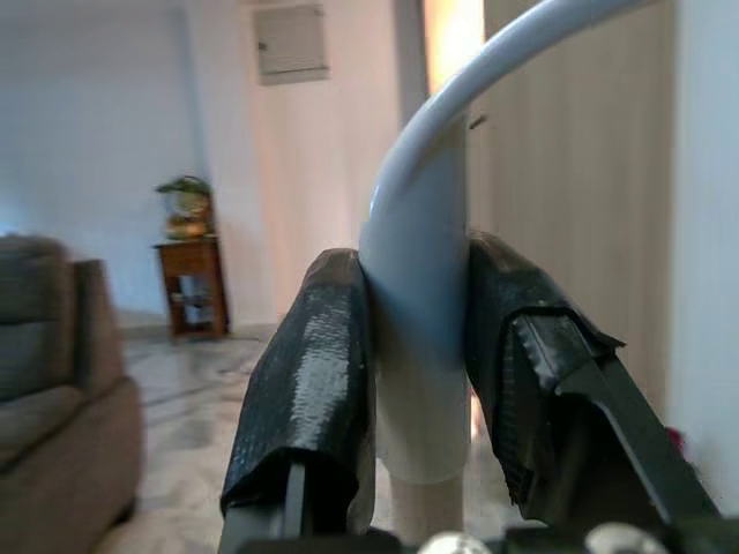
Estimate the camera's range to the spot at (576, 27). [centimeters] Looks like 5.9 cm.
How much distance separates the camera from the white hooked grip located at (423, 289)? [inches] 3.1 in, roughly.
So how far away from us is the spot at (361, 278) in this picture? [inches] Approximately 3.1 in.
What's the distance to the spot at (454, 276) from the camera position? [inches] Roughly 3.2 in.
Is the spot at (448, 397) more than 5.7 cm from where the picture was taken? Yes.
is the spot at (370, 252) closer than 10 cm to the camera Yes.
